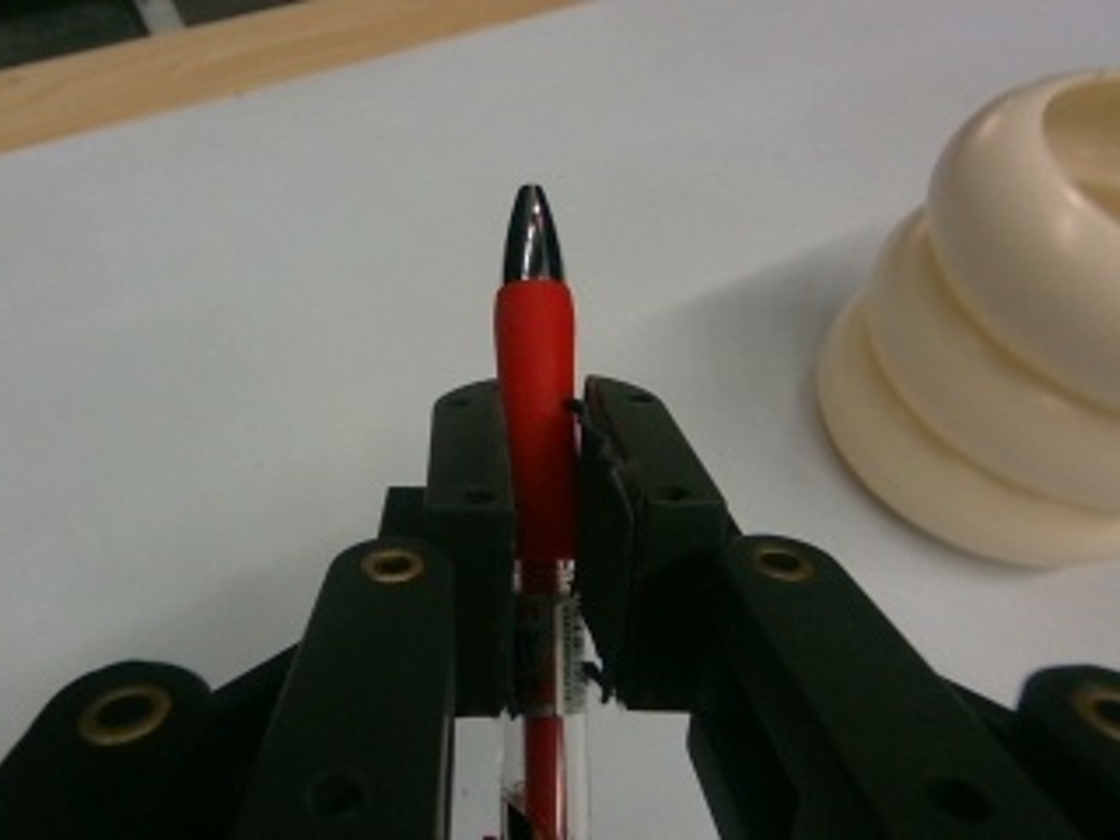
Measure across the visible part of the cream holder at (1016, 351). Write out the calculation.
True span ≈ 12.1 cm
Edge pixels: (1015, 92), (1015, 561)
Span in the image = 561 − 92 = 469 px
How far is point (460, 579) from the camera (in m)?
0.076
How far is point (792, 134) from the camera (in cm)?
33.3
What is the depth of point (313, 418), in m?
0.235
